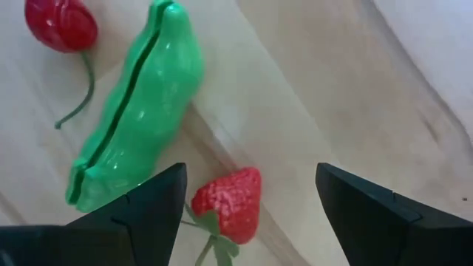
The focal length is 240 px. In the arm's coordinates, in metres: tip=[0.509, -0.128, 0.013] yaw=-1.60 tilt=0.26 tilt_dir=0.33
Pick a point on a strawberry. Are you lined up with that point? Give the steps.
Strawberry: at (227, 203)
Where the gripper would land: (258, 163)
Gap right in the image: about -0.014 m
Gap up in the image: about -0.013 m
Image right, in the arm's axes = (cos(yaw), sin(yaw)) = (cos(-1.60), sin(-1.60)) = (-0.029, -1.000)
Image up, in the arm's axes = (-sin(yaw), cos(yaw)) = (1.000, -0.029)
Move = gap right * image right + gap up * image up = -0.014 * (-0.029, -1.000) + (-0.013) * (1.000, -0.029) = (-0.013, 0.014) m
New position = tip + move = (0.509, -0.128) + (-0.013, 0.014) = (0.496, -0.114) m
Distance to move = sqrt((-0.013)^2 + 0.014^2) = 0.019 m
Lined up (within 0.02 m)? 0.019 < 0.02, so yes
